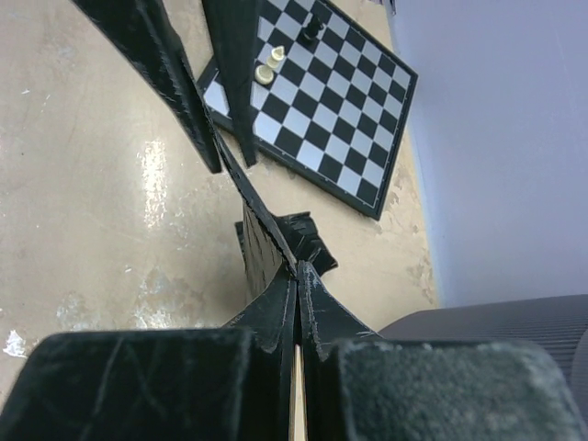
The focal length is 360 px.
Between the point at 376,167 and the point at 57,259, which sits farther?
the point at 376,167

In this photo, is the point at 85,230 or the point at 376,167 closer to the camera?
the point at 85,230

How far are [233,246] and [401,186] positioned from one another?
31.6cm

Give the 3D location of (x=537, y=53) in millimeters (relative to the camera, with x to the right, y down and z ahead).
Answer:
(328, -240, 497)

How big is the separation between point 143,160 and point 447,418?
0.448 meters

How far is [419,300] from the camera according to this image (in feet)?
1.901

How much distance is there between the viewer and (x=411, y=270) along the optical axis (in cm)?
58.4

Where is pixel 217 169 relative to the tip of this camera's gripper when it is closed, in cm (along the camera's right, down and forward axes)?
(-3.7, -4.4, 1.5)

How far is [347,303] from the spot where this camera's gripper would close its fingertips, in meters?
0.381

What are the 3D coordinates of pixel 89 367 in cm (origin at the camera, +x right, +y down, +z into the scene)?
(-1.9, 1.3, 3.2)

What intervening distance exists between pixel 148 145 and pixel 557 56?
1.775ft

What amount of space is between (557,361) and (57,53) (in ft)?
1.873

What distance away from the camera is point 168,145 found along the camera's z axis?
0.439m

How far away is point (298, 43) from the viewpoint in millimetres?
544

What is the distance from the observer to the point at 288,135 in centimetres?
50.0

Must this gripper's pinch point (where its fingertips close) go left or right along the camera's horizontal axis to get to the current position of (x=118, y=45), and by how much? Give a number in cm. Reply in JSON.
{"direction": "left", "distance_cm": 5.5}

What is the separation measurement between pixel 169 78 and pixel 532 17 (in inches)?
22.88

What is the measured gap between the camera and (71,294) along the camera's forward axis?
0.361 metres

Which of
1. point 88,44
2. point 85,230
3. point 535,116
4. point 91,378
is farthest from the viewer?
point 535,116

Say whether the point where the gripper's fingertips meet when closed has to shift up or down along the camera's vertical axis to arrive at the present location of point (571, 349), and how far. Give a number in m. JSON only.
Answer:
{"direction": "down", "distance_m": 0.077}

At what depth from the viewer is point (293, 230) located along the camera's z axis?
464 mm

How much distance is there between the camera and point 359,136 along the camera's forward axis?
1.848 feet

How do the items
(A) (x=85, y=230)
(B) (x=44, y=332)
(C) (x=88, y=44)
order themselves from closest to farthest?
(B) (x=44, y=332) < (A) (x=85, y=230) < (C) (x=88, y=44)

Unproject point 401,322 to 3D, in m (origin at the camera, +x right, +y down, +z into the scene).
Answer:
(0.145, 0.141, 0.526)

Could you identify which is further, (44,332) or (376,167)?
(376,167)

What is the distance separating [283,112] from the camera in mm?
504

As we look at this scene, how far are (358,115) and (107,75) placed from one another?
1.159 feet
